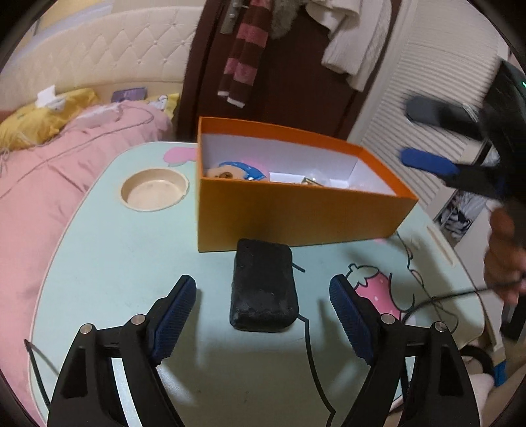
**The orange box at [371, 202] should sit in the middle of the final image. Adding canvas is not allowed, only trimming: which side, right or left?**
Left.

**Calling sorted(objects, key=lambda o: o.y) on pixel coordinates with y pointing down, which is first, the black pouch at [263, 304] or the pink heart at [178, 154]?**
The pink heart.

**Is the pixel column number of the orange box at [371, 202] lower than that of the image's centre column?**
No.

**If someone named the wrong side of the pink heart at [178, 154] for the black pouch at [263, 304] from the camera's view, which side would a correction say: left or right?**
Right.

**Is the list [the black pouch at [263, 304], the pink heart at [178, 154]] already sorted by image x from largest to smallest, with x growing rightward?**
Yes.

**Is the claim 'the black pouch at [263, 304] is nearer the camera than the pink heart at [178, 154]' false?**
No.

